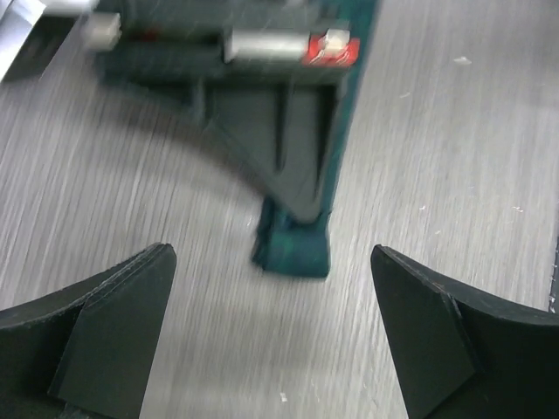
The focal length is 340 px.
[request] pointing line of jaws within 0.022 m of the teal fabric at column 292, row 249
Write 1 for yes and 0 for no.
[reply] 0
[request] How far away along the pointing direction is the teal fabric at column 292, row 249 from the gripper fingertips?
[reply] 2.3 cm from the fingertips.
